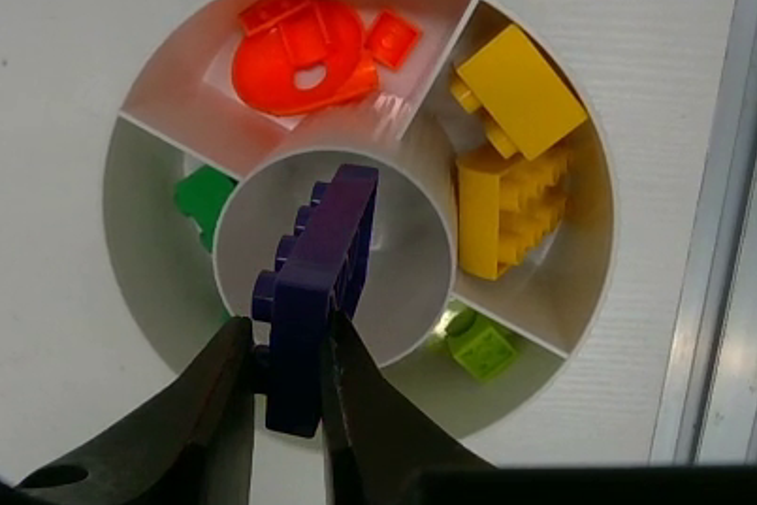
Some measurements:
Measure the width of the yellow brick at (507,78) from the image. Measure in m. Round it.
0.02
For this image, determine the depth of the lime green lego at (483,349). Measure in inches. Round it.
9
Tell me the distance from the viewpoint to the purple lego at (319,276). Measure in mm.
134
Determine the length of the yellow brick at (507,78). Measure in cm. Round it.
3
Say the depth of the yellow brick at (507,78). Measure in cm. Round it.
19
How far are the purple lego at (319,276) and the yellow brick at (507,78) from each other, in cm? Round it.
9
